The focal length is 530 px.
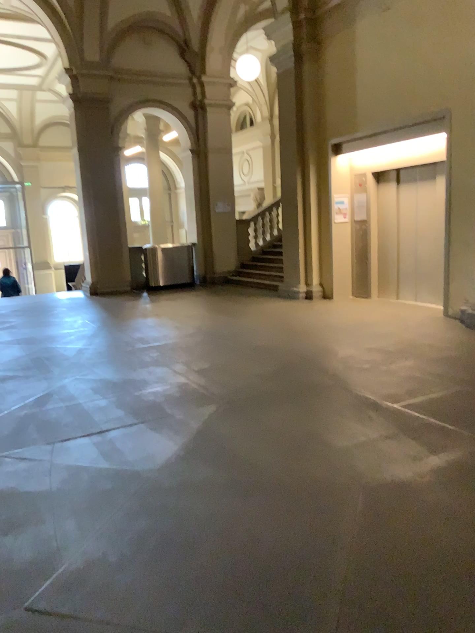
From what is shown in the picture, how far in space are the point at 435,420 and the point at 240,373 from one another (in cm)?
189

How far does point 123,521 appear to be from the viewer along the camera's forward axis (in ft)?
8.24

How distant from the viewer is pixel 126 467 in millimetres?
3096

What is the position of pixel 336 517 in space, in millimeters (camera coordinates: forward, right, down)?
(2471, 459, 949)

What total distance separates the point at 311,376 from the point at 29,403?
2.41m

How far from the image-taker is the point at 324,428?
3545 mm

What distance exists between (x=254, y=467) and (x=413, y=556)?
1.07 meters

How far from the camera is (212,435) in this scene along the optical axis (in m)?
3.51

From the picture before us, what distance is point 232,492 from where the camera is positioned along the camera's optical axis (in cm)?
275

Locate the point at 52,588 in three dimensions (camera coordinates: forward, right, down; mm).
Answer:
(2070, -733, 1076)

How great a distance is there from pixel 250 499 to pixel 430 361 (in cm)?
293

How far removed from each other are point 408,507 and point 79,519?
1.59 m

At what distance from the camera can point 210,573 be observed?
2.10 m

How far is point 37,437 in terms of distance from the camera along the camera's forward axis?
11.8ft

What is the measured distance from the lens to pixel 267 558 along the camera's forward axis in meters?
2.18

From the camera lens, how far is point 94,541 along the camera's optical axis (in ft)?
7.76

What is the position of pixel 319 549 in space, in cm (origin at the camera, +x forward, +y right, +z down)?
(223, 34, 99)
